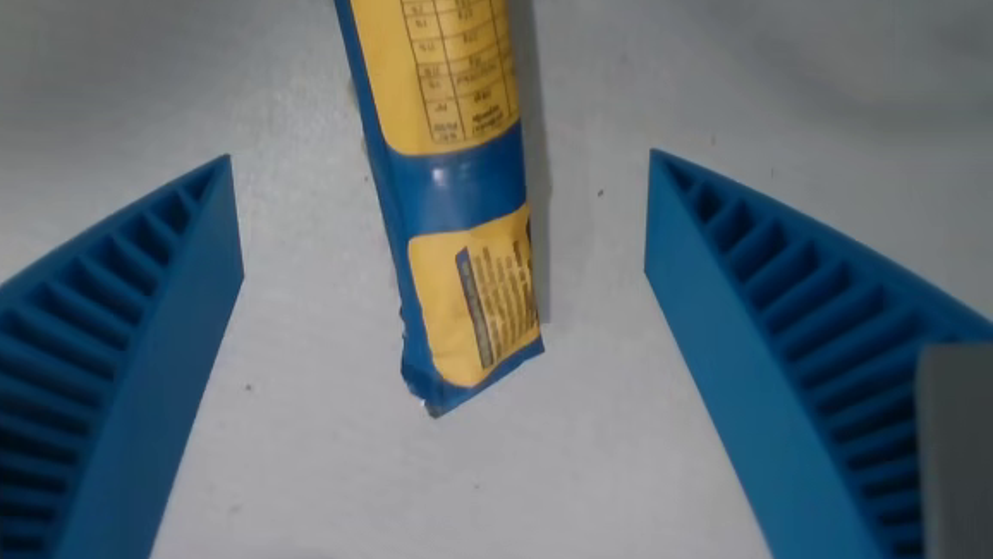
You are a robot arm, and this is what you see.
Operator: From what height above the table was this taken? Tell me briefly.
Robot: The camera is at 24.6 centimetres.
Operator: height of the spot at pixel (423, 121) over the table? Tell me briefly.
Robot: Its height is 2.8 centimetres.
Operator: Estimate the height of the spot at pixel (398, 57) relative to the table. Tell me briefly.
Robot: It's 2.6 centimetres up.
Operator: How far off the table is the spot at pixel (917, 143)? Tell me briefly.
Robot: It's 0.0 centimetres up.
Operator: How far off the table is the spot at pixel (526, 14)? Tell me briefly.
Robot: It's 0.0 centimetres up.
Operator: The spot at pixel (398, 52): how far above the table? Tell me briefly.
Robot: Its height is 2.6 centimetres.
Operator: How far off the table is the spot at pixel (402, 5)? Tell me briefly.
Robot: Its height is 2.6 centimetres.
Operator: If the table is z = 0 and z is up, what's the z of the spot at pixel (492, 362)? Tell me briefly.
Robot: Its height is 2.5 centimetres.
